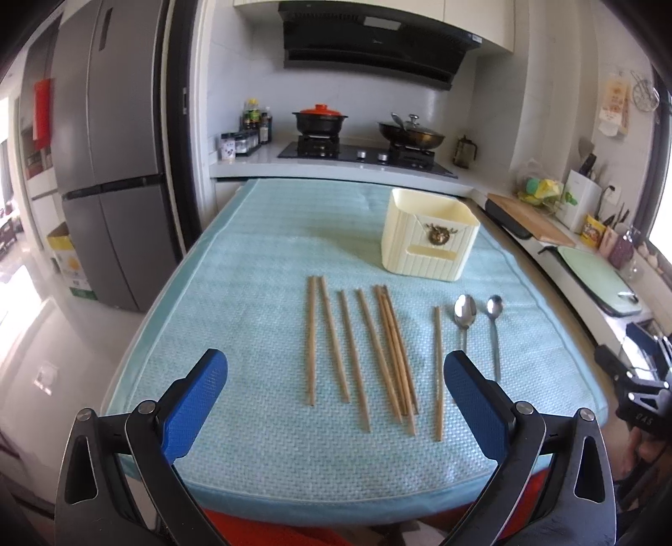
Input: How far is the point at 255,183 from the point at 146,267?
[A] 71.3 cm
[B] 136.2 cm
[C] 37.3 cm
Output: [A] 71.3 cm
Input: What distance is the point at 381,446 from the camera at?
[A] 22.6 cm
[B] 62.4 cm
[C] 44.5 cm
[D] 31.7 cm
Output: [A] 22.6 cm
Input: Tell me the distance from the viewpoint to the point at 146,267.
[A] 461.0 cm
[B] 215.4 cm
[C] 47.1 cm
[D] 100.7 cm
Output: [D] 100.7 cm
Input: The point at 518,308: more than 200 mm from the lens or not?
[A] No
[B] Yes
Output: [B] Yes
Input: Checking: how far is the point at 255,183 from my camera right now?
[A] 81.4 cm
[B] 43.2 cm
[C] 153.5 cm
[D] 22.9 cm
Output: [A] 81.4 cm
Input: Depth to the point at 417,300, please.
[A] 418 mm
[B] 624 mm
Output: [A] 418 mm
